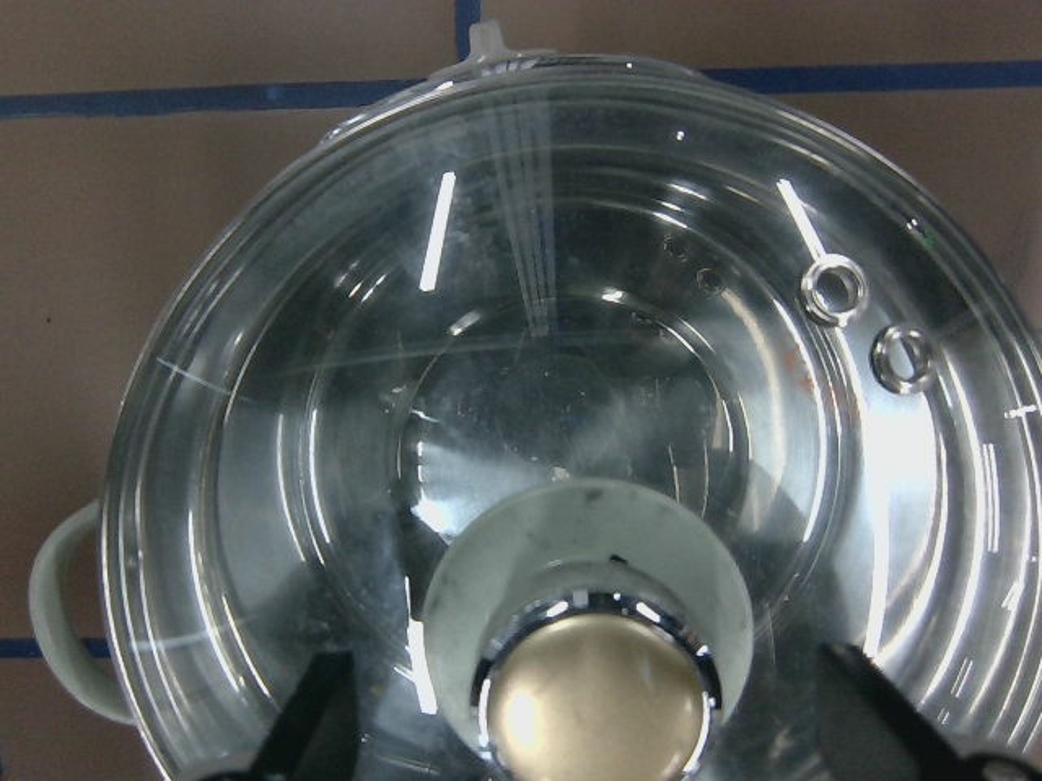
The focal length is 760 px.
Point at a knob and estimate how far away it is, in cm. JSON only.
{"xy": [593, 706], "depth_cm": 13.2}
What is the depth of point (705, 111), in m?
0.18
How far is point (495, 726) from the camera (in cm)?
13.5
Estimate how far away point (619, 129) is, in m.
0.19
